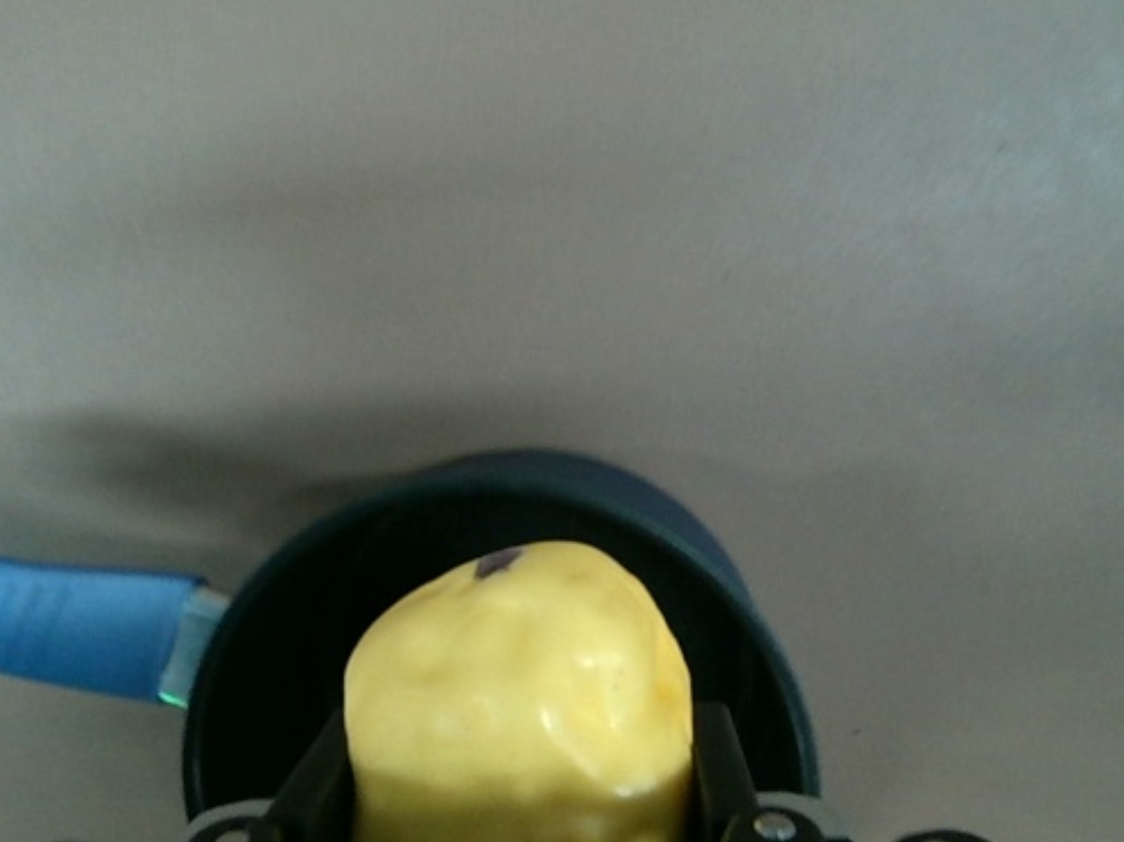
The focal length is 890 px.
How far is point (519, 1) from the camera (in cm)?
28.4
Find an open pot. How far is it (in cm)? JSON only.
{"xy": [732, 602], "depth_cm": 21.4}
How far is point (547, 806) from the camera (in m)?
0.12
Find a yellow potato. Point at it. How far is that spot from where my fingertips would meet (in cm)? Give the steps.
Where the fingertips would meet: at (529, 744), depth ≈ 16.4 cm
Yellow potato: at (514, 753), depth ≈ 12.3 cm
Ahead = object depth − fingertip depth = 12.3 − 16.4 = -4.1 cm
Right of the fingertips ≈ 0.1 cm
Down from the fingertips ≈ -1.4 cm
Straight-line distance = √(ahead² + right² + down²) = √((-4.1)² + 0.1² + (-1.4)²) = 4.3 cm
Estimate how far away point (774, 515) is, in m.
0.30
